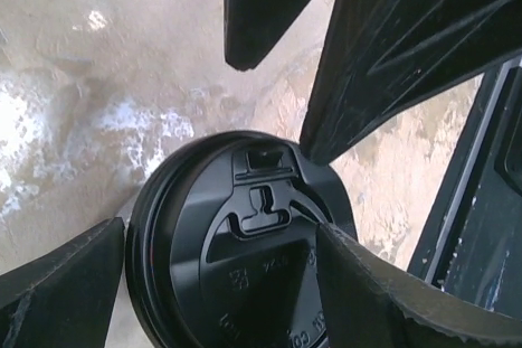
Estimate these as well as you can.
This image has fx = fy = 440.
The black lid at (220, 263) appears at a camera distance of 13 cm.
